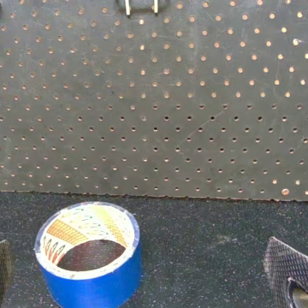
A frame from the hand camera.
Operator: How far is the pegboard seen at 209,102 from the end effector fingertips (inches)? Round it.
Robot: Around 10 in
